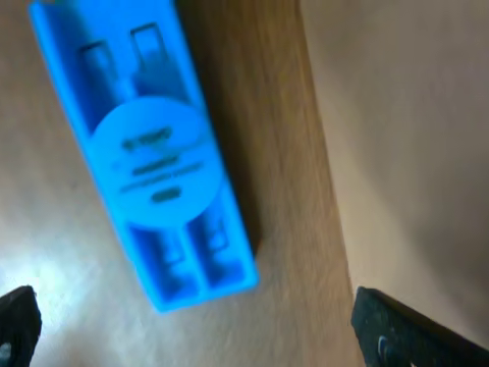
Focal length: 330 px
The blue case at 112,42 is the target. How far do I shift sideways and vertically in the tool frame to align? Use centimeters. Go 3.5 centimeters left and 6.7 centimeters up.
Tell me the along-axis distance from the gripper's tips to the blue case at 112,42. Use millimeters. 70 millimeters in the pointing direction.
